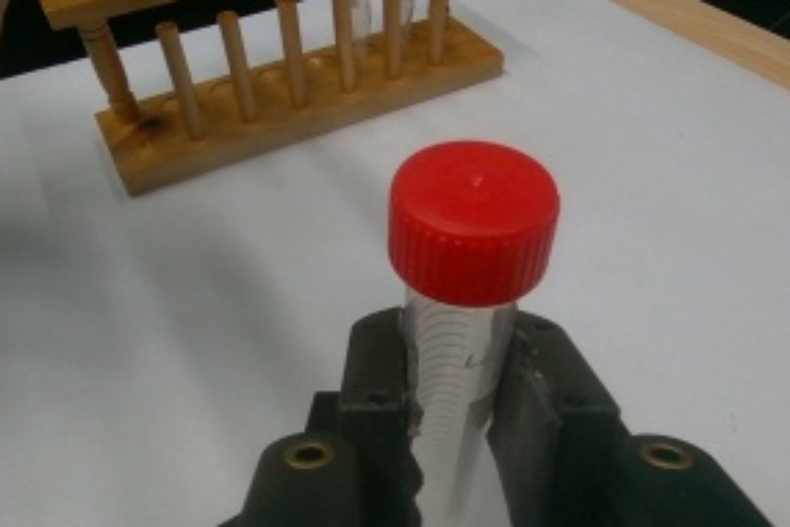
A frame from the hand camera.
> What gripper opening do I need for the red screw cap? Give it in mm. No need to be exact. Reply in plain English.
16 mm wide.
